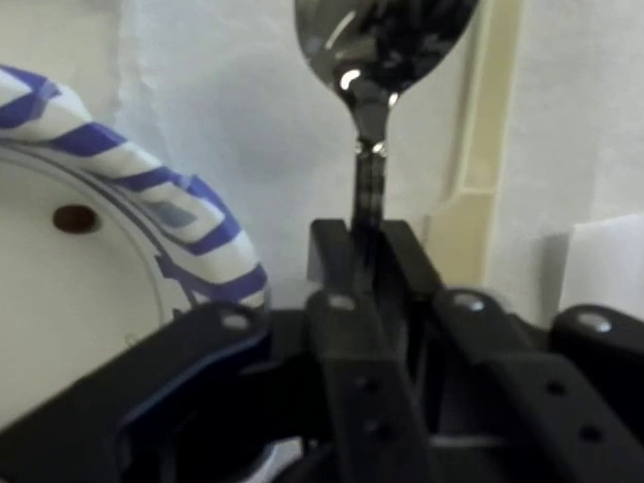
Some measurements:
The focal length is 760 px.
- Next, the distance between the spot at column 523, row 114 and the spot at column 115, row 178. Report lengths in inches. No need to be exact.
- Close to 4 in.
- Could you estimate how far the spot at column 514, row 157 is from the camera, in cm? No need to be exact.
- About 21 cm.
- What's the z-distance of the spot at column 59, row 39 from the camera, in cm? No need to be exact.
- It's 17 cm away.
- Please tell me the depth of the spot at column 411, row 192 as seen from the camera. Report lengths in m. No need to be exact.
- The spot at column 411, row 192 sits about 0.20 m away.
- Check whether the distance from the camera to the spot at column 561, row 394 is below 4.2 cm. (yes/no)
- no
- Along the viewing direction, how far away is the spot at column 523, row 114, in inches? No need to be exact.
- Depth: 8 in.
